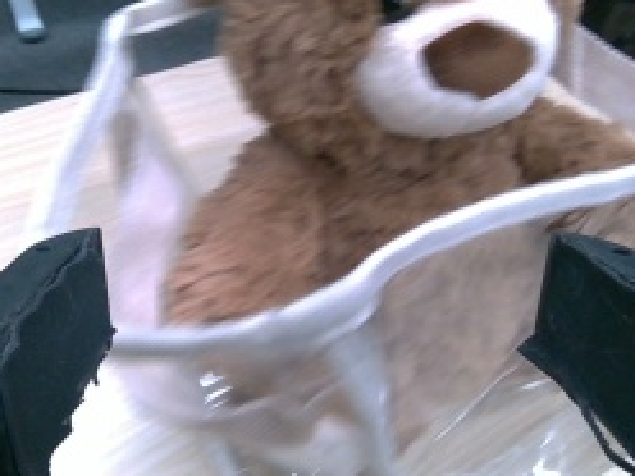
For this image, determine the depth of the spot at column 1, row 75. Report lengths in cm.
The depth is 145.8 centimeters.
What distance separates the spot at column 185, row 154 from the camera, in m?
Maybe 0.415 meters.
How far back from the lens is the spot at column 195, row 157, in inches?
Roughly 16.3 inches.
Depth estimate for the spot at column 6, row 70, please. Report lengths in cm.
Approximately 147.0 centimeters.
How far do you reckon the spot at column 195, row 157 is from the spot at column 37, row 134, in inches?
Just about 4.9 inches.
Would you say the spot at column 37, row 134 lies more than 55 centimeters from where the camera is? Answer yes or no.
no
